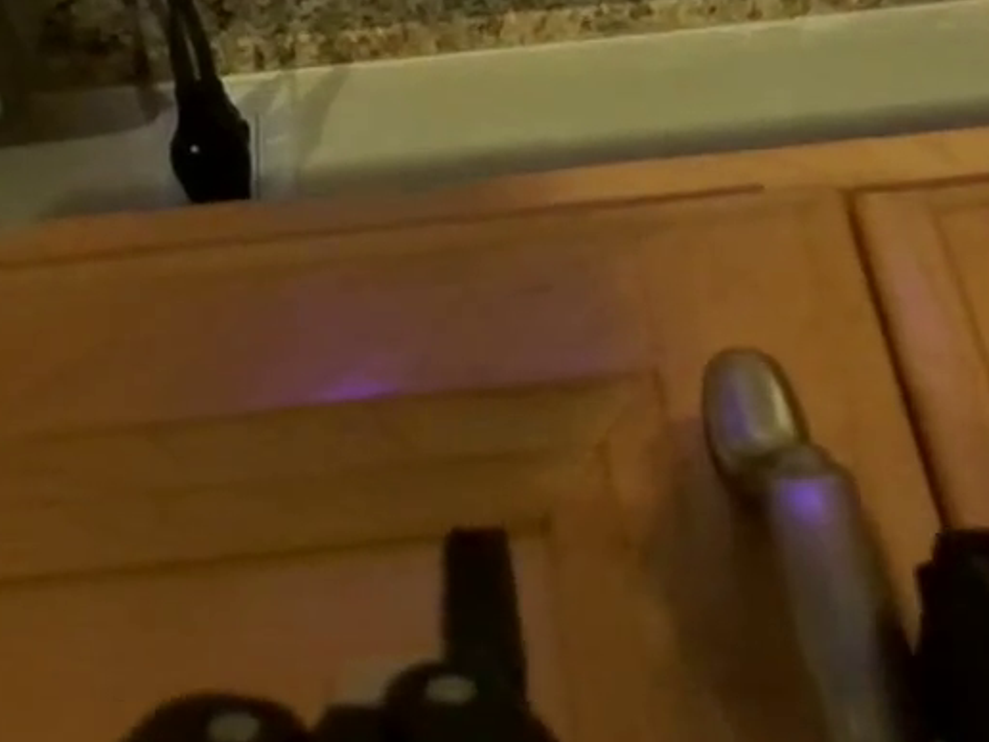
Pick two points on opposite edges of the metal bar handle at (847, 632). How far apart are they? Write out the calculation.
Real size ≈ 1.3 cm
Edges: (799, 650), (896, 615)
Size in the image = √((896 − 799)² + (650 − 615)²) = 103 px
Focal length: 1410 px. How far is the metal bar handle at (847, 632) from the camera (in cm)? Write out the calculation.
Depth = focal length × real size ÷ size in the image = 1410 × 1.3 ÷ 103 = 17.8 cm
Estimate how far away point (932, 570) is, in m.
0.165
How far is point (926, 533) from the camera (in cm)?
20.7
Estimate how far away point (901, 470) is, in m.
0.213
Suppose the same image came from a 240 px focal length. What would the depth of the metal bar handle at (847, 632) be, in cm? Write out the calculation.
Depth = focal length × real size ÷ size in the image = 240 × 1.3 ÷ 103 = 3.0 cm
